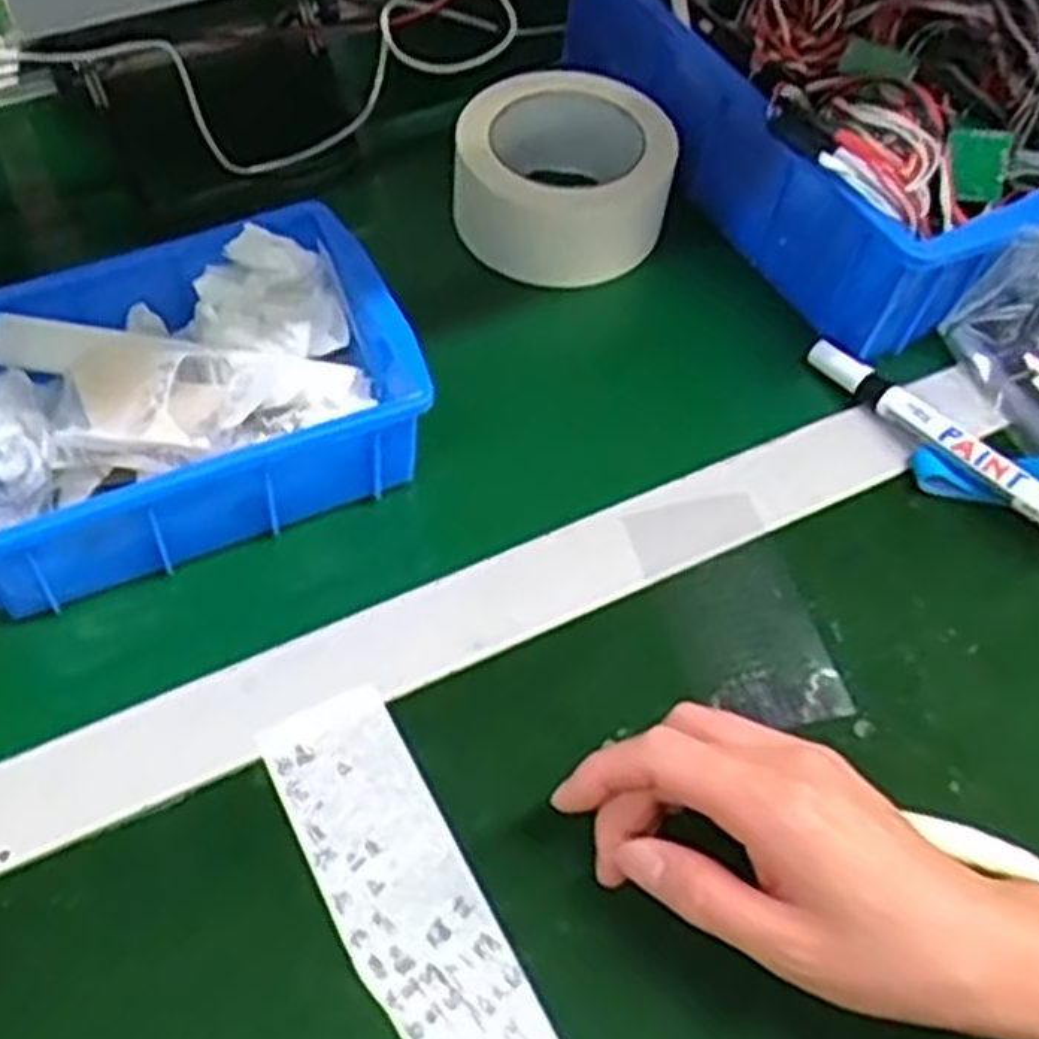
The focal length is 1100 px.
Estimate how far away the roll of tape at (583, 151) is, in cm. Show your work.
Edge pixels: (453, 179), (673, 179)
Physical span ≈ 11.6 cm
Span in pixels = 673 − 453 = 220 px
Depth = focal length × physical span ÷ span in pixels = 1100 × 11.6 ÷ 220 = 58.0 cm
